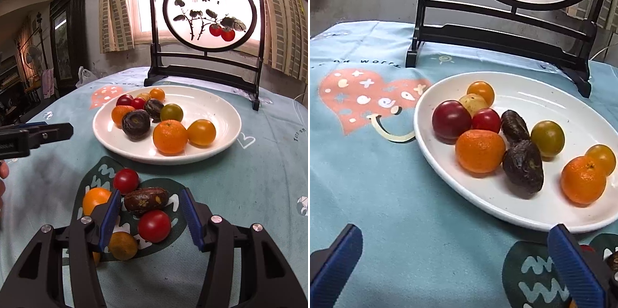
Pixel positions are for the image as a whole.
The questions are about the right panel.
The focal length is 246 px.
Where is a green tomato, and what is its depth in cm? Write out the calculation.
Position in the image: (548, 138)
Opposite edges: (538, 122), (559, 153)
Apparent size = √((559 - 538)² + (153 - 122)²) = 37 px
Physical size ≈ 3.9 cm
Depth = focal length × physical size / apparent size = 246 × 3.9 / 37 = 25.9 cm
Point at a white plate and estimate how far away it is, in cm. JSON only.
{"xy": [592, 115], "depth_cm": 30.4}
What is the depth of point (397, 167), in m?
0.220
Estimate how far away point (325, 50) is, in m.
0.384
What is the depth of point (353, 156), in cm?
21.9
